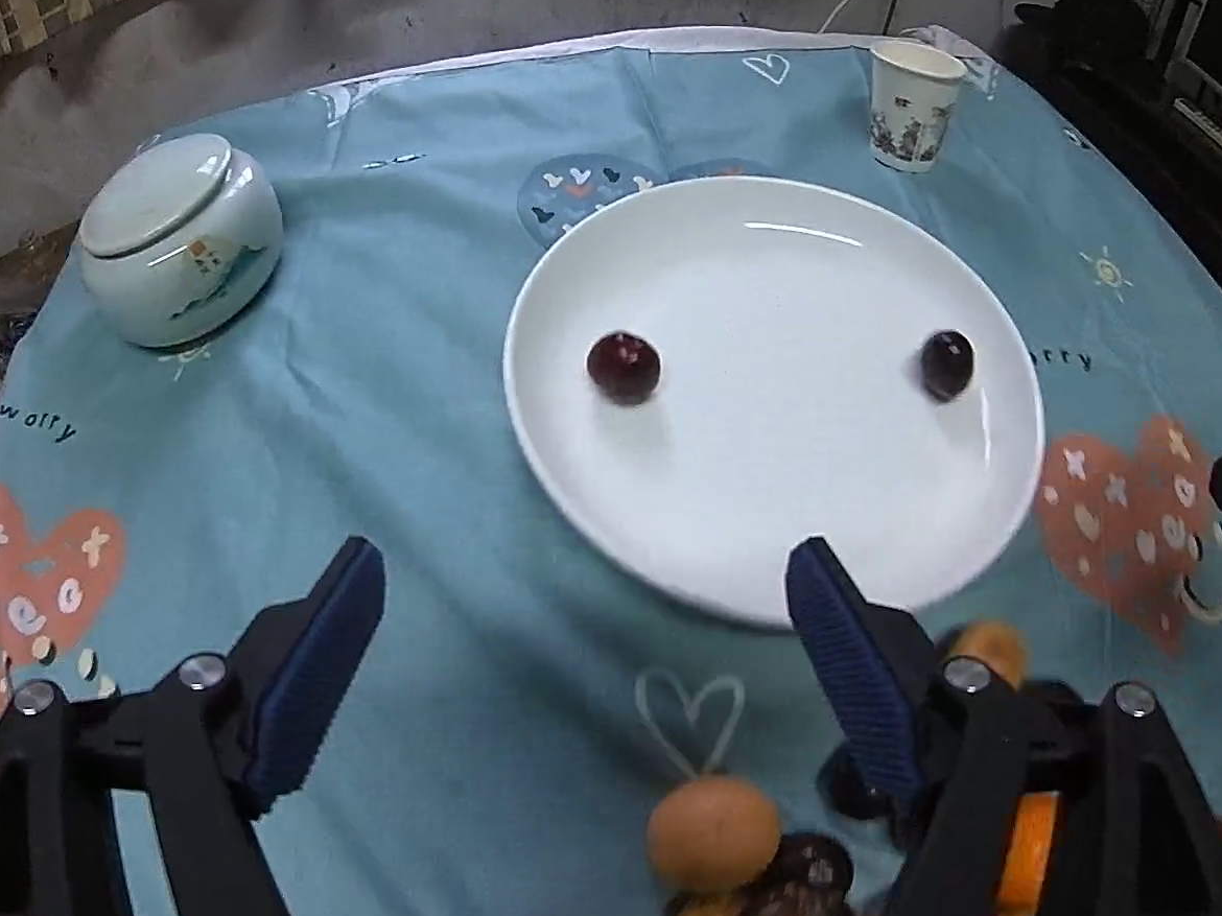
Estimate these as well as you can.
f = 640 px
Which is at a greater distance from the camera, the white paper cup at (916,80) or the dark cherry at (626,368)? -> The white paper cup
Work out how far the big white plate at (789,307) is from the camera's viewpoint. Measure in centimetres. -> 32.4 centimetres
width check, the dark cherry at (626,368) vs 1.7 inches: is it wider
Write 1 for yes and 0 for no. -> 0
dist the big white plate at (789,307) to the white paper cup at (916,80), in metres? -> 0.197 metres
